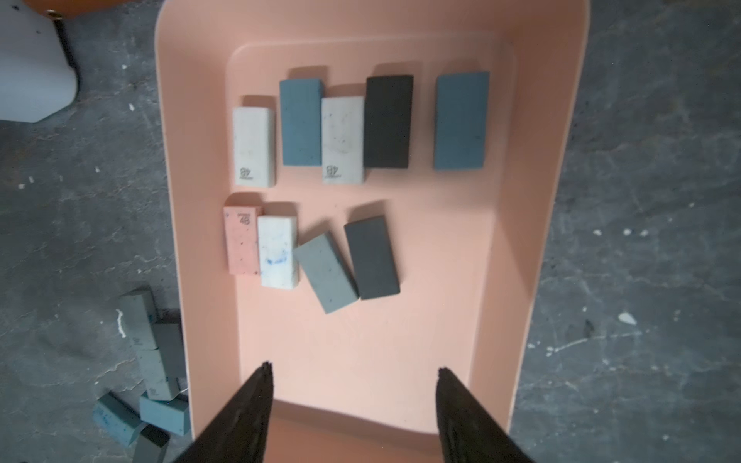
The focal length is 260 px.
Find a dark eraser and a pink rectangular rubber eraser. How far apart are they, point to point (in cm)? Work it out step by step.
Dark eraser: pixel (387, 89), depth: about 13.8 cm
Pink rectangular rubber eraser: pixel (240, 217), depth: about 17.1 cm
Offset across the image: about 11.1 cm
Depth offset = 17.1 - 13.8 = 3.3 cm
Distance = sqrt(offset across the image^2 + depth offset^2) = sqrt(11.1^2 + 3.3^2) = 11.6 cm
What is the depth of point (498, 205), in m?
0.146
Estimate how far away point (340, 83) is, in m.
0.152
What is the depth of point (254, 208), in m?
0.168
